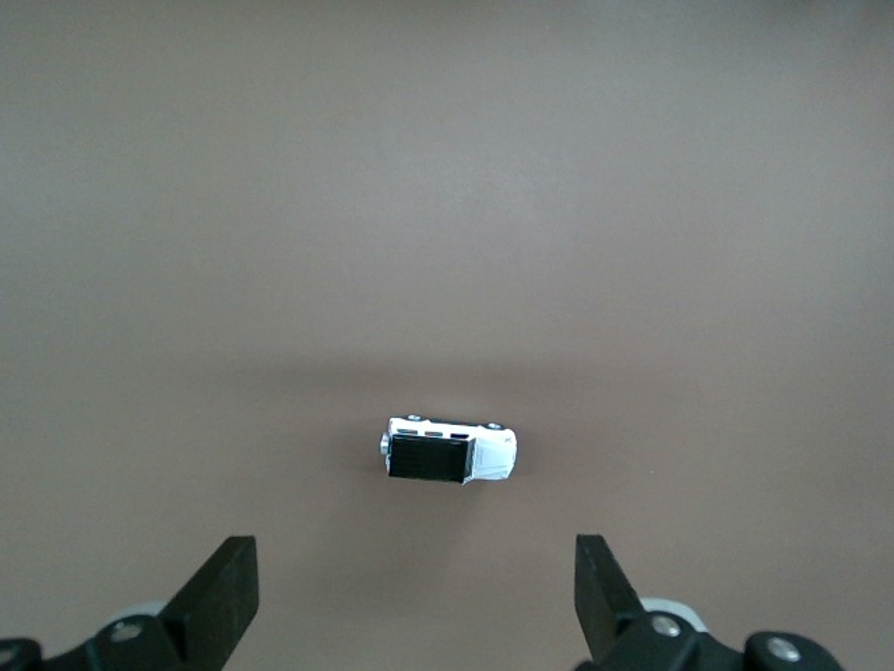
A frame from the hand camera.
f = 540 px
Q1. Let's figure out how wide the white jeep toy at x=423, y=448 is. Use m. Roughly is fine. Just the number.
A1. 0.05

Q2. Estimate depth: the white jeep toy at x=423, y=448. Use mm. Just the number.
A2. 498

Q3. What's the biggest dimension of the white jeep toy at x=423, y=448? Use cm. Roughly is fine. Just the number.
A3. 13

